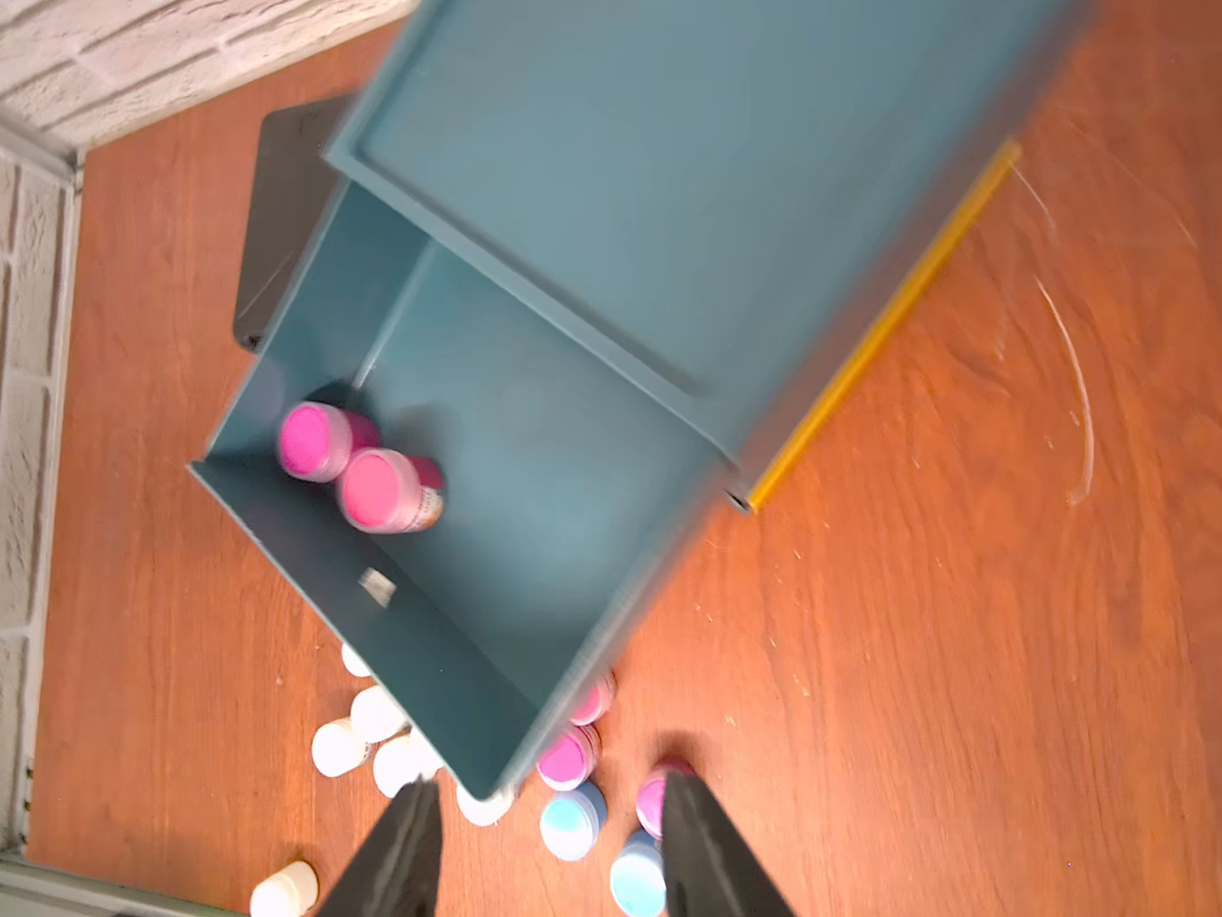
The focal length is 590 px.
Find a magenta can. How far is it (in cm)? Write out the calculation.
Pixel: (388, 484)
Opposite edges: (339, 491), (443, 491)
Span in pixels = 443 − 339 = 104 px
Actual span ≈ 4.4 cm
Distance from the camera = focal length × actual span ÷ span in pixels = 590 × 4.4 ÷ 104 = 25.0 cm
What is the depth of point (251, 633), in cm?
49.0
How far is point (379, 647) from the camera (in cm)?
22.8
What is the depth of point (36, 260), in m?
0.64
